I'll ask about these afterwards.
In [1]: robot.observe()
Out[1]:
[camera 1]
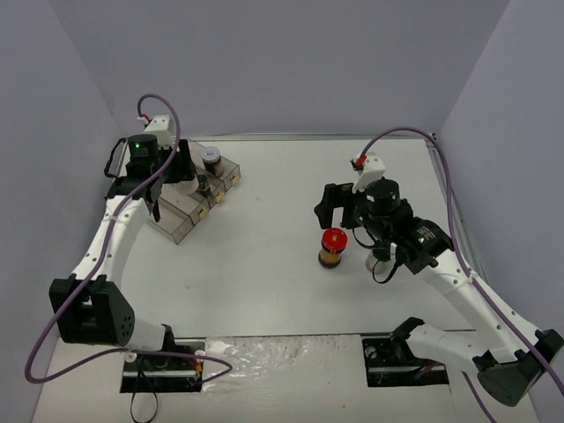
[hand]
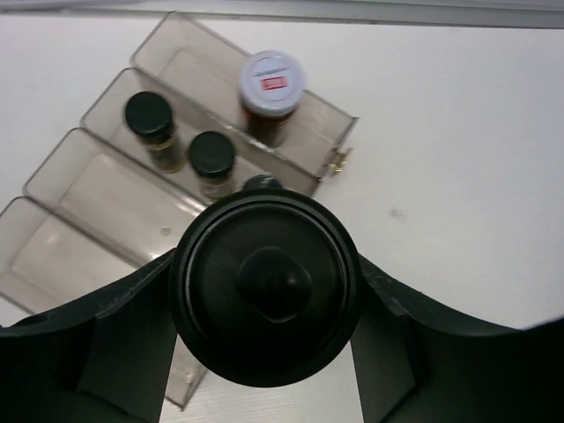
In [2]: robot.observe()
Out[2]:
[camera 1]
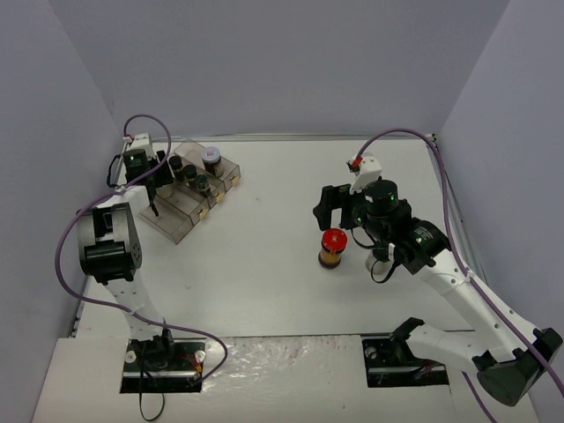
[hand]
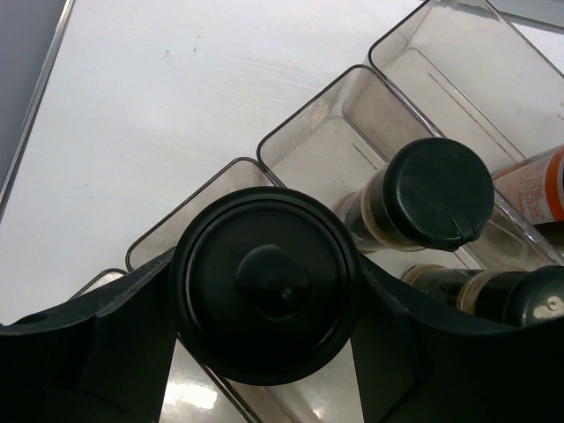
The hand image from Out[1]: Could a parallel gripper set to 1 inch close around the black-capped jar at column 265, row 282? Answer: nope
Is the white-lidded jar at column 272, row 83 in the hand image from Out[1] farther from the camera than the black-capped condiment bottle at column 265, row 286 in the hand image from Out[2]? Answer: yep
